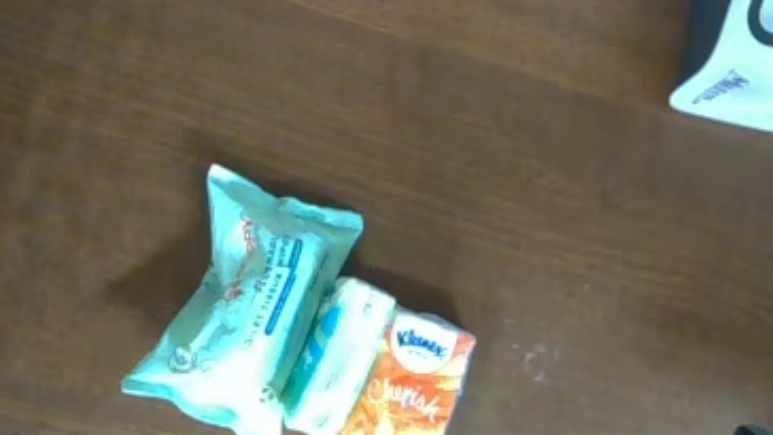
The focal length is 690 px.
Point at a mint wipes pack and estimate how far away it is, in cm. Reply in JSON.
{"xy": [217, 366], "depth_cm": 32.0}
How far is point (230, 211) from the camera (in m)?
0.339
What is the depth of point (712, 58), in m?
0.356
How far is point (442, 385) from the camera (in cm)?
35.1
